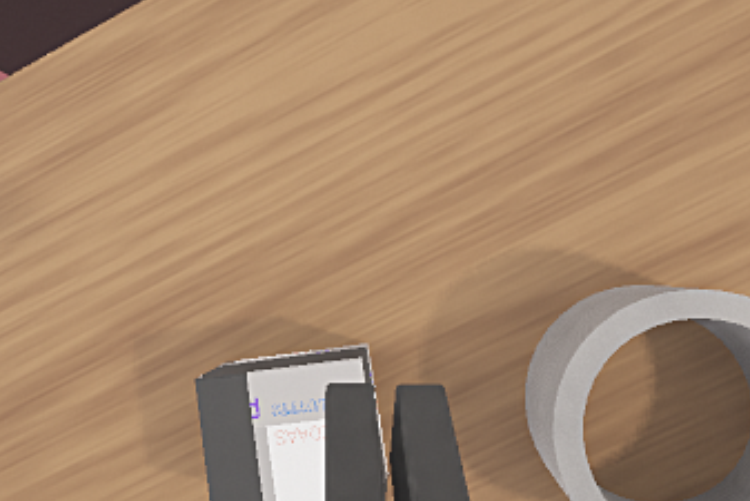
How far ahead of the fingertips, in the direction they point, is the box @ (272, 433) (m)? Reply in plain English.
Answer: It's 0.080 m.
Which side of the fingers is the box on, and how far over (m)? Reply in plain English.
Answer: I'd say 0.028 m left.
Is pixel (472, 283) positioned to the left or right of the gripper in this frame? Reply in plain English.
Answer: Right, that's it.
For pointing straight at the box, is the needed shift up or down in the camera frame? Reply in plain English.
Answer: Down, as the camera sees it.
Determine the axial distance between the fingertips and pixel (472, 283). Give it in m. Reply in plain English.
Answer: Approx. 0.137 m.
